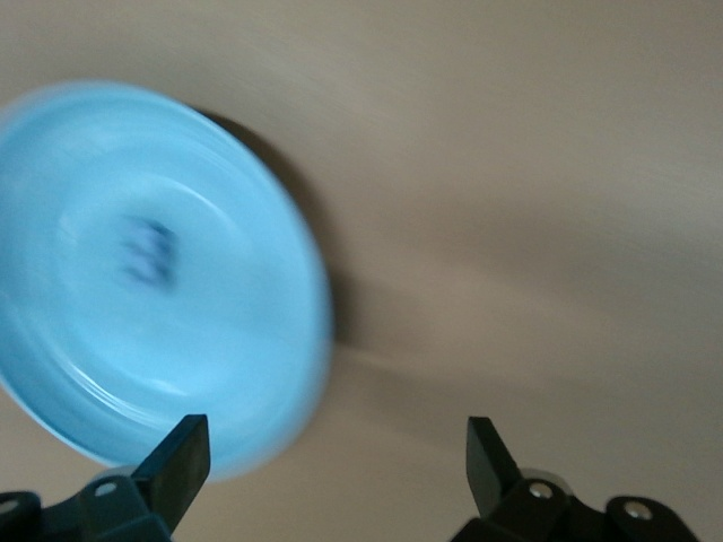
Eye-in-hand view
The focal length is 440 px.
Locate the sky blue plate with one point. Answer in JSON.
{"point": [227, 340]}

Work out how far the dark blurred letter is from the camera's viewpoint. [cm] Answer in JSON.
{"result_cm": 21.5}

